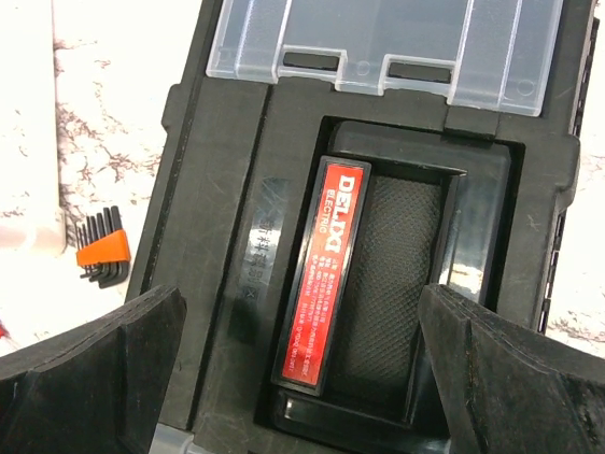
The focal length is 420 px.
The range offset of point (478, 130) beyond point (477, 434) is 6.0 cm.
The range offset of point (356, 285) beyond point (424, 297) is 2.8 cm.
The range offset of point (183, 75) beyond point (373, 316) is 2.7 cm.
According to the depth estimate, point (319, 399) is 15.9 cm from the camera.
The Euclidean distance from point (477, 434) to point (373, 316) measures 7.5 cm.
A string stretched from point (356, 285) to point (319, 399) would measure 4.7 cm.
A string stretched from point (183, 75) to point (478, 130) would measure 13.1 cm.
